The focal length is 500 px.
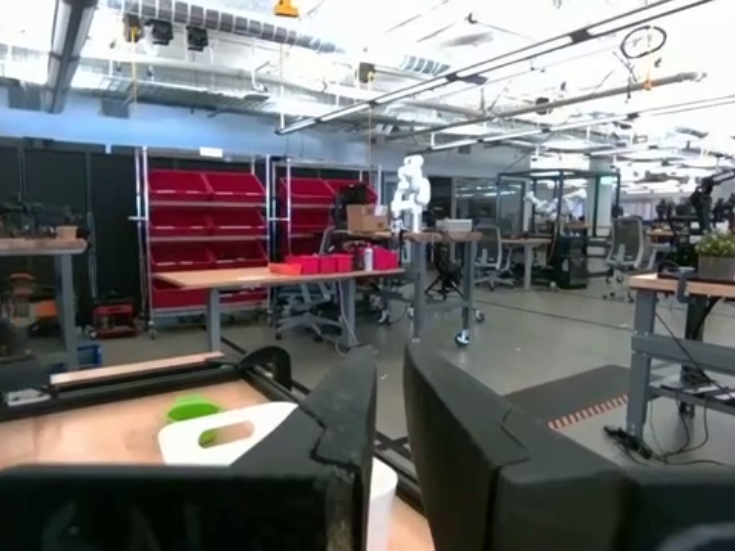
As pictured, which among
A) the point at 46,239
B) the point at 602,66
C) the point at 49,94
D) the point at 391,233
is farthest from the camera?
the point at 602,66

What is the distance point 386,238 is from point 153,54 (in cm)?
271.0

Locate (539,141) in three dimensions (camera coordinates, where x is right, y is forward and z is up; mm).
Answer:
(2020, 5971, 1582)

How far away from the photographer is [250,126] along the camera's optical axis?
5.410 m

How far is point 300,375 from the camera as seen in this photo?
3375mm

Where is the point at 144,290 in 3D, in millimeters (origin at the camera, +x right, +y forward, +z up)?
(-1873, 4044, -122)

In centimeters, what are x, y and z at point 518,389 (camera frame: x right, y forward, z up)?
(94.3, 317.5, -71.9)

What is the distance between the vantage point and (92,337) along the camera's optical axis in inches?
153.32

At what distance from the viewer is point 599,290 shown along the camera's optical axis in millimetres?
6555

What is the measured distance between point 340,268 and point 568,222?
3.543 m

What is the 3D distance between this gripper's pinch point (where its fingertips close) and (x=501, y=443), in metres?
0.048

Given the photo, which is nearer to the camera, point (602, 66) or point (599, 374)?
point (599, 374)

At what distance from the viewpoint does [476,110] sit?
18.520 feet

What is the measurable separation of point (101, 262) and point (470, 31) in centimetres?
366.8

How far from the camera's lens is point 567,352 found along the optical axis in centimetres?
397.1

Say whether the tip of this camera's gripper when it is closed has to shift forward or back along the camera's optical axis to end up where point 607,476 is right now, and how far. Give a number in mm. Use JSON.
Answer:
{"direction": "back", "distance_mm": 69}

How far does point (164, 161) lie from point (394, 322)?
8.449ft

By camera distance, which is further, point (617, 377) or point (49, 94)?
point (49, 94)

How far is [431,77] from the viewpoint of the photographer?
498.9 cm

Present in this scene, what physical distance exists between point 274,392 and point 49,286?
3.225 meters

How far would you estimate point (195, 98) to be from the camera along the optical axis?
509.8cm

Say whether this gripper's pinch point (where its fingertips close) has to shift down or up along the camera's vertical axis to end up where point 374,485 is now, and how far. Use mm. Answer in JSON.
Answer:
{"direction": "down", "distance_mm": 134}

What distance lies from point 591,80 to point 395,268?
3.237m

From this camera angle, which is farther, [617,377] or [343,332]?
[343,332]

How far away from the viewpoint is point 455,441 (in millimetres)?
73

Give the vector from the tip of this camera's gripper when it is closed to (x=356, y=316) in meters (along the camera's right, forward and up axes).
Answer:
(-0.125, 4.723, -0.376)

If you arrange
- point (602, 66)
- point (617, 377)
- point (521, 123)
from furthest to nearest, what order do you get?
point (521, 123) > point (602, 66) > point (617, 377)
